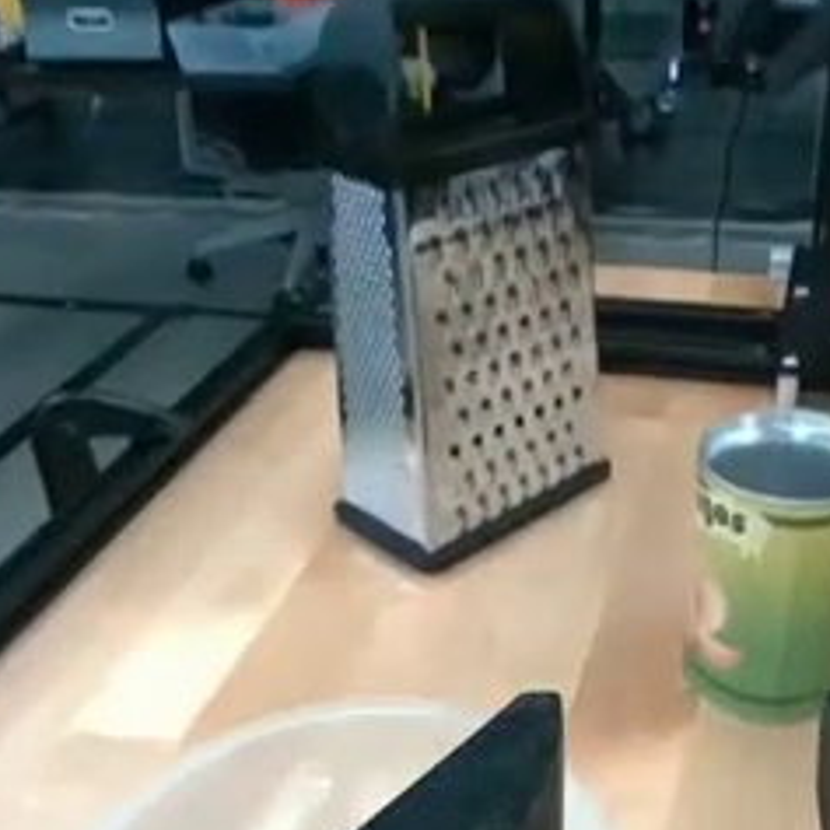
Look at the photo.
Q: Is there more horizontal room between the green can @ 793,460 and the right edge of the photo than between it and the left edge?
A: no
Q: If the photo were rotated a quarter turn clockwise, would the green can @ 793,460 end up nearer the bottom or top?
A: bottom
